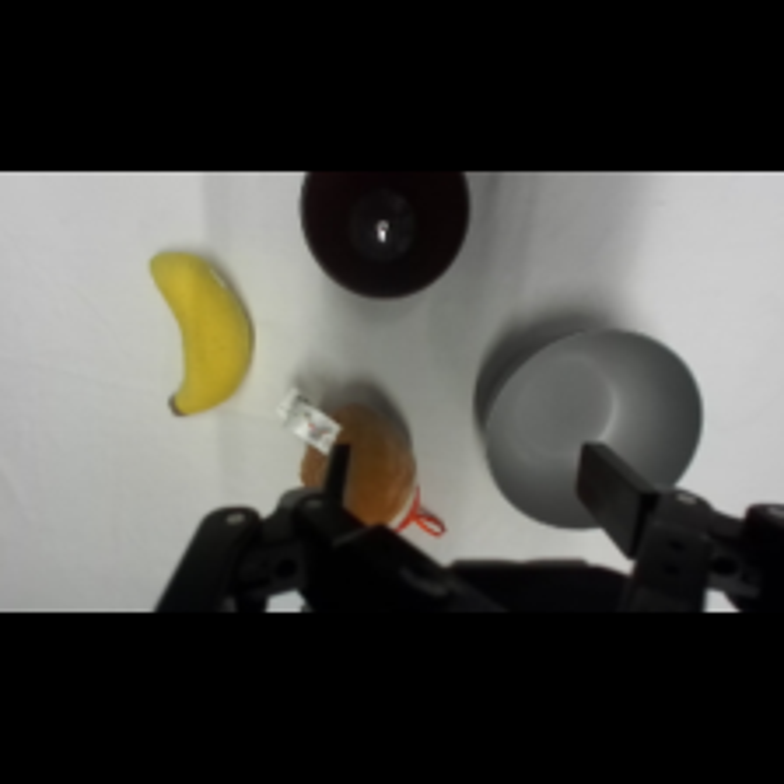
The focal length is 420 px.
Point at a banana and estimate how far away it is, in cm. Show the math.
Position in the image: (215, 330)
Edges: (194, 256), (217, 405)
Span in pixels = sqrt((217 - 194)**2 + (405 - 256)**2) = 151 px
True span ~ 12.5 cm
Distance = focal length * true span / span in pixels = 420 * 12.5 / 151 = 34.8 cm
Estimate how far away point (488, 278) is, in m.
0.372
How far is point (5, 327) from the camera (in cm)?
38.0
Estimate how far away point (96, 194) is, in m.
0.349
